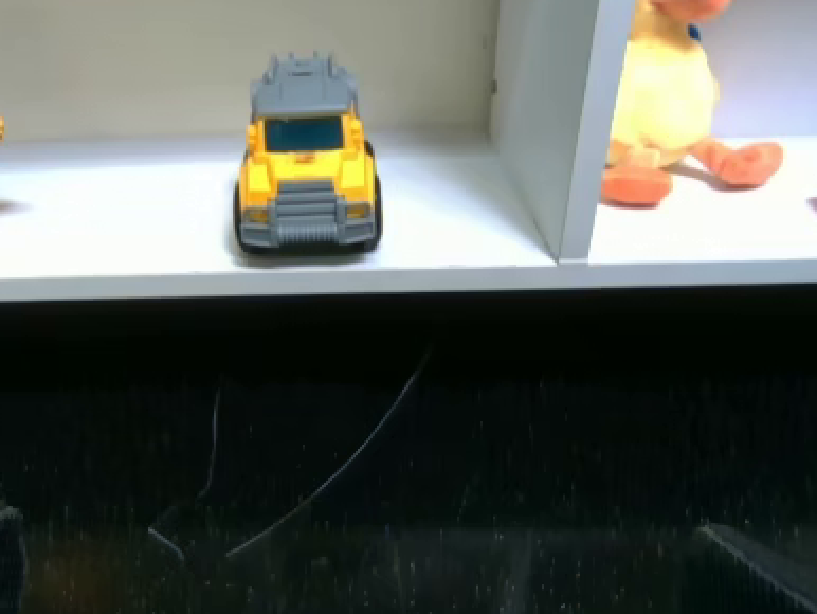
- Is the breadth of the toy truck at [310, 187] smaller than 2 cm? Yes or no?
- no
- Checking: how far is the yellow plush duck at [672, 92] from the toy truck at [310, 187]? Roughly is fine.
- A straight line from the yellow plush duck at [672, 92] to the toy truck at [310, 187] would be 19 cm long.
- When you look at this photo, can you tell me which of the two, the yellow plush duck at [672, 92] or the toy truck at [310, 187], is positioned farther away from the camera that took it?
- Measured from the camera, the farther of the yellow plush duck at [672, 92] and the toy truck at [310, 187] is the yellow plush duck.
